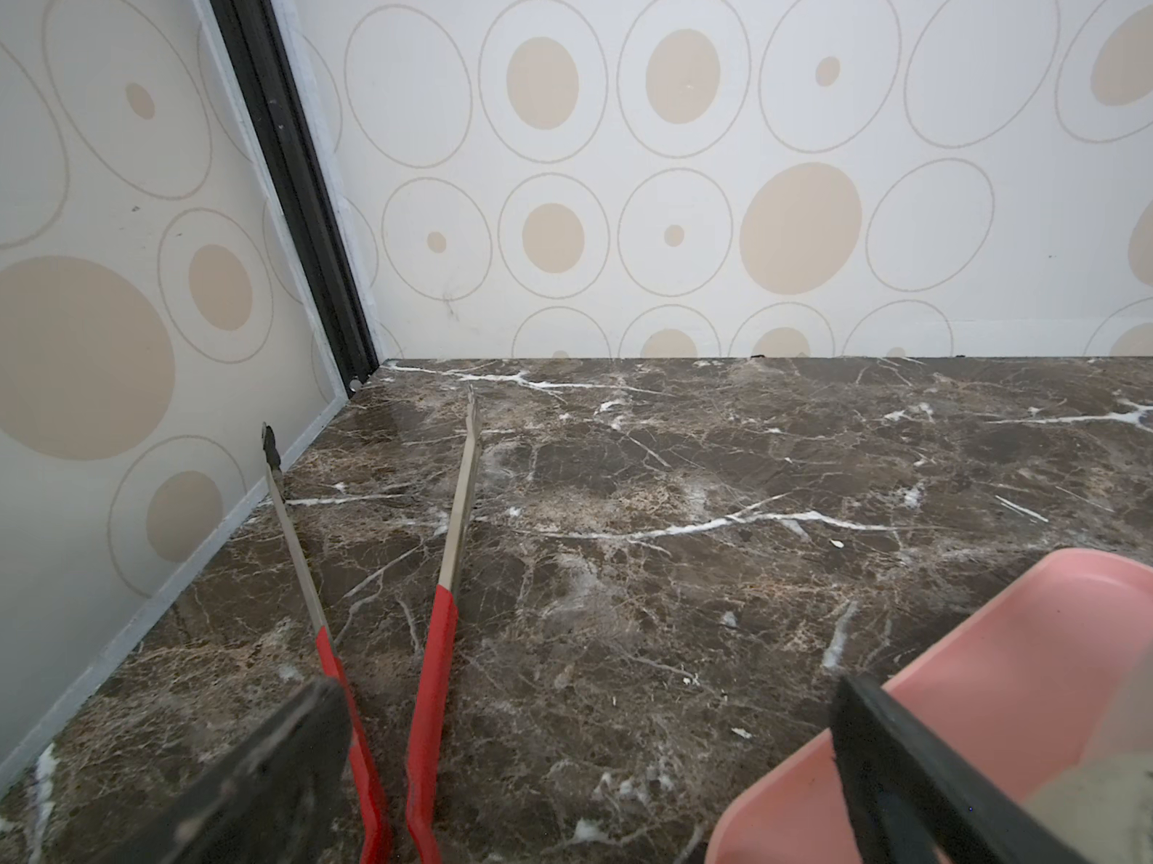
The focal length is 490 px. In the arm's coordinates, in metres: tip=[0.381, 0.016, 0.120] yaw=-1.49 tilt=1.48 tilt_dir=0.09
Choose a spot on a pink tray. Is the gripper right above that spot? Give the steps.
Pink tray: at (1013, 687)
Spot straight below the gripper: below the picture
Offset right in the picture ≈ 0.176 m
Offset up in the picture ≈ 0.066 m
Picture right, in the arm's axes = (cos(yaw), sin(yaw)) = (cos(-1.49), sin(-1.49)) = (0.081, -0.997)
Picture up, in the arm's axes = (-sin(yaw), cos(yaw)) = (0.997, 0.081)
Move = offset right * picture right + offset up * picture up = 0.176 * (0.081, -0.997) + 0.066 * (0.997, 0.081) = (0.080, -0.170) m
New position = tip + move = (0.381, 0.016) + (0.080, -0.170) = (0.461, -0.154) m
Distance to move = sqrt(0.080^2 + (-0.170)^2) = 0.188 m
Lined up (within 0.02 m)? 0.188 >= 0.02, so no
